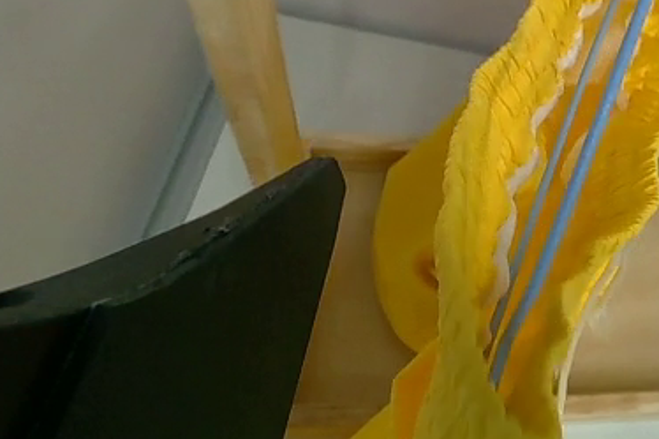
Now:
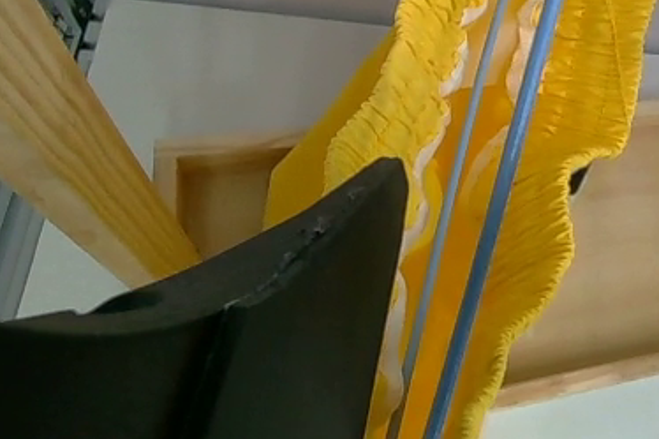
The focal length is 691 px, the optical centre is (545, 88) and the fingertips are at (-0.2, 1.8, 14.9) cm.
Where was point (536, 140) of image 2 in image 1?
[633, 126]
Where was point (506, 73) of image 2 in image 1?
[609, 73]
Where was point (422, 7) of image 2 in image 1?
out of view
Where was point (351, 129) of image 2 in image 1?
[490, 65]
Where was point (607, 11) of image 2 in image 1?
out of view
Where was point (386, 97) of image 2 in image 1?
[519, 47]
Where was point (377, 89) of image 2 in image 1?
[514, 37]
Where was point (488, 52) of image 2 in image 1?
[596, 49]
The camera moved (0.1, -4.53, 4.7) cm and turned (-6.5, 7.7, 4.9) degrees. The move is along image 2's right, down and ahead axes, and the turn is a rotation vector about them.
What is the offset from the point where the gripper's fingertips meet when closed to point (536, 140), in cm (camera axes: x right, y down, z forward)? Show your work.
Match in image 1: (633, 126)
Lens distortion: small
With the camera's turn undone = (633, 126) rotated by (6.5, -7.7, -4.9) degrees = (539, 44)
Disparity in y = 44 - 140 = -96 px
Pixels from centre = 44 - 88 = -44 px
Depth = (focal length · move down - pixels from centre · move ahead) / disparity = (691 · (-4.53) - (-44) · 4.7) / (-96) = (-3130.23 - (-206.8)) / (-96) = -2923.43 / (-96) = 30.5 cm
Right of the camera = (x - centre x) · depth / focal length = (536 - 545) · 30.5 / 691 = -0.4 cm
Down from the camera = (y - centre y) · depth / focal length = (140 - 88) · 30.5 / 691 = 2.3 cm
Offset = (right, down, depth) - fingertips = (-0.4, 2.3, 30.5) - (-0.2, 1.8, 14.9) = (-0.2, 0.5, 15.6) cm
If I closed now, would that point be between the fingertips? no
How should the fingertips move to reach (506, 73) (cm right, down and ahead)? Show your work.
Match in image 1: (609, 73)
Lens distortion: small
With the camera's turn undone = (609, 73) rotated by (6.5, -7.7, -4.9) degrees = (511, -7)
Disparity in y = -7 - 73 = -80 px
Pixels from centre = -7 - 88 = -95 px
Depth = (focal length · move down - pixels from centre · move ahead) / disparity = (691 · (-4.53) - (-95) · 4.7) / (-80) = (-3130.23 - (-446.5)) / (-80) = -2683.73 / (-80) = 33.5 cm
Right of the camera = (x - centre x) · depth / focal length = (506 - 545) · 33.5 / 691 = -1.9 cm
Down from the camera = (y - centre y) · depth / focal length = (73 - 88) · 33.5 / 691 = -0.7 cm
Offset = (right, down, depth) - fingertips = (-1.9, -0.7, 33.5) - (-0.2, 1.8, 14.9) = (-1.7, -2.5, 18.6) cm
If I closed now, would that point be between the fingertips? no
